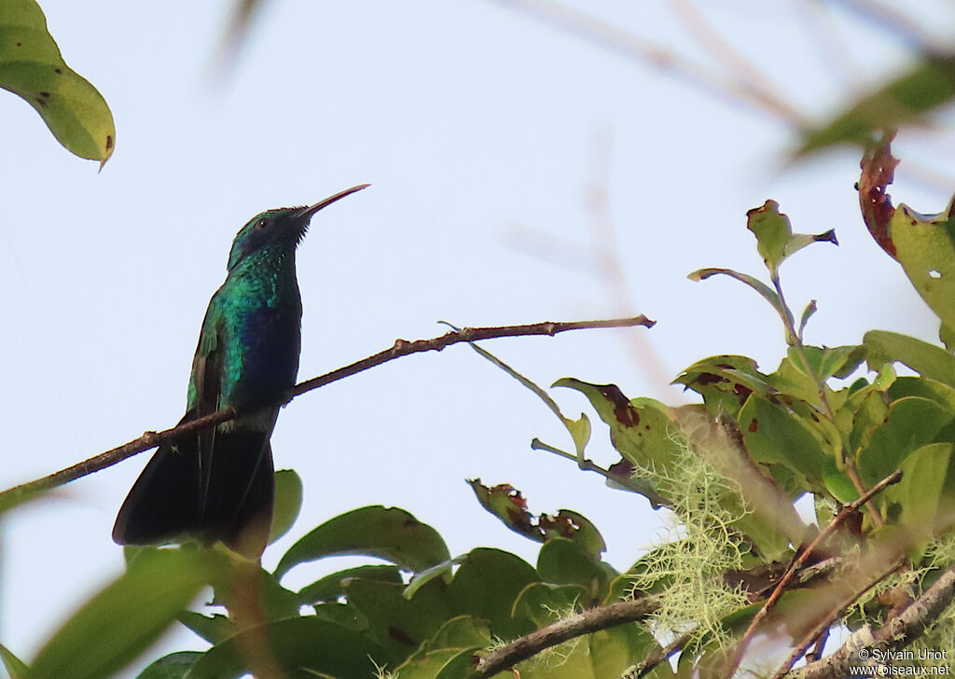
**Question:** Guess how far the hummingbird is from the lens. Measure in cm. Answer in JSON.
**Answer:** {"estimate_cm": 51.2}

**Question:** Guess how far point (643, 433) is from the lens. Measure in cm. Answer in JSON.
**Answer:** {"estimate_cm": 32.9}

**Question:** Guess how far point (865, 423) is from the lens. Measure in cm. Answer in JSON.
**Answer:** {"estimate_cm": 31.5}

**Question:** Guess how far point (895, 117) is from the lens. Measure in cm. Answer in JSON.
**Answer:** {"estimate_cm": 21.7}

